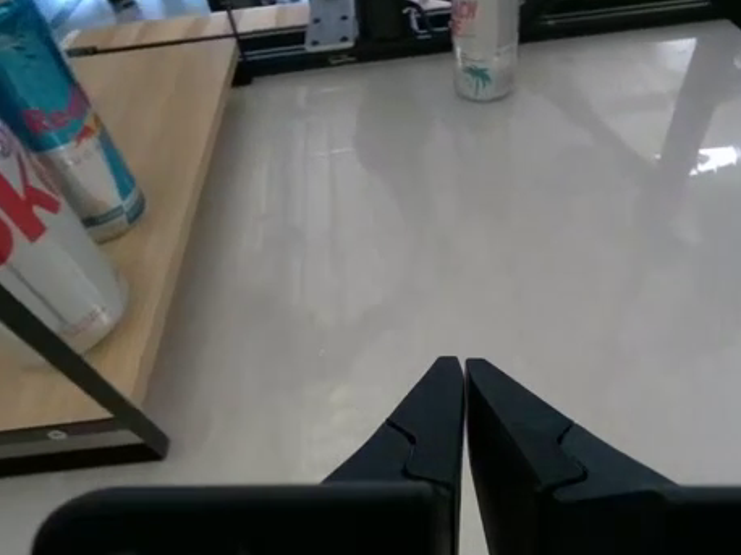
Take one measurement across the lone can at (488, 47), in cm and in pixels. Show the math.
Real size: about 5.4 cm
Opposite edges: (453, 47), (516, 47)
Size in pixels = 516 - 453 = 63 px
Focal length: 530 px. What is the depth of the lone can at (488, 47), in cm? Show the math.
Distance from the camera = focal length * real size / size in pixels = 530 * 5.4 / 63 = 45.4 cm
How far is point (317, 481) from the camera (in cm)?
26.6
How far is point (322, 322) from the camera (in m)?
0.33
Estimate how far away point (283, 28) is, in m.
0.55
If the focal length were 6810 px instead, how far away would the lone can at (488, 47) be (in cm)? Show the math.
Distance from the camera = focal length * real size / size in pixels = 6810 * 5.4 / 63 = 583.7 cm
